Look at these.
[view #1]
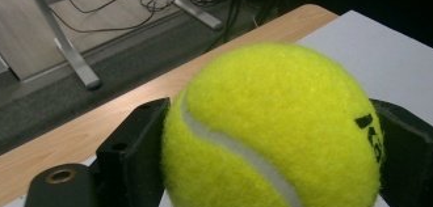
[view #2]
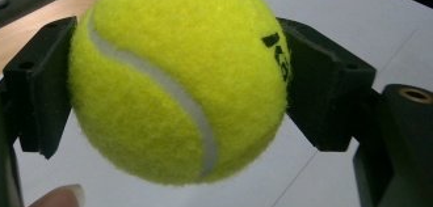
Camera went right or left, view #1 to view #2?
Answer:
right
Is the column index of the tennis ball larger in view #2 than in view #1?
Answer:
no
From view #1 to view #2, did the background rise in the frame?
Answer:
yes
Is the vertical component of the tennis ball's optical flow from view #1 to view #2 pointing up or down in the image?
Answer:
up
